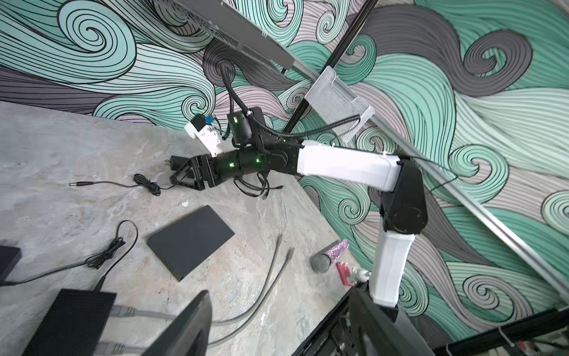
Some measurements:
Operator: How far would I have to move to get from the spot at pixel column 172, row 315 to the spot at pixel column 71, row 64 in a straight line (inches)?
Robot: The estimated distance from the spot at pixel column 71, row 64 to the spot at pixel column 172, row 315 is 23.1 in.
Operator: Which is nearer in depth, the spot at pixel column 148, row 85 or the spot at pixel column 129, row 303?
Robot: Between the spot at pixel column 148, row 85 and the spot at pixel column 129, row 303, the one that comes first in depth is the spot at pixel column 129, row 303.
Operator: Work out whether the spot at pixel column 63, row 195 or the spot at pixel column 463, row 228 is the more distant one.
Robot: Out of the spot at pixel column 63, row 195 and the spot at pixel column 463, row 228, the one further from the camera is the spot at pixel column 463, row 228.
